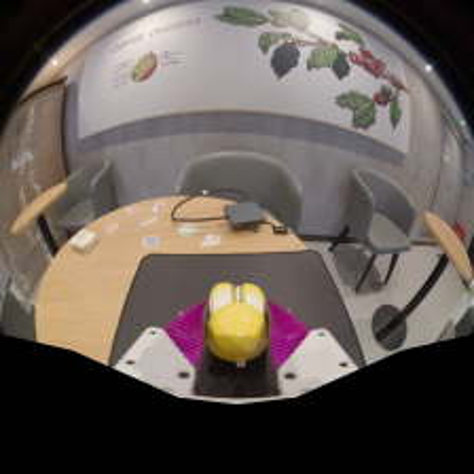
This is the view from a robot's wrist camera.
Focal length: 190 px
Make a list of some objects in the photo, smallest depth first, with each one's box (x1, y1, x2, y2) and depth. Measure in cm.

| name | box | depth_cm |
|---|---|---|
| black mat | [110, 252, 364, 368] | 24.1 |
| white small box | [70, 231, 97, 254] | 28.8 |
| white sticker | [144, 235, 159, 248] | 32.1 |
| white sticker | [201, 235, 220, 248] | 33.5 |
| white sticker | [104, 222, 118, 233] | 35.7 |
| white sticker | [176, 224, 199, 237] | 35.7 |
| gray chair | [176, 150, 303, 233] | 104.2 |
| gray chair | [330, 167, 417, 292] | 123.0 |

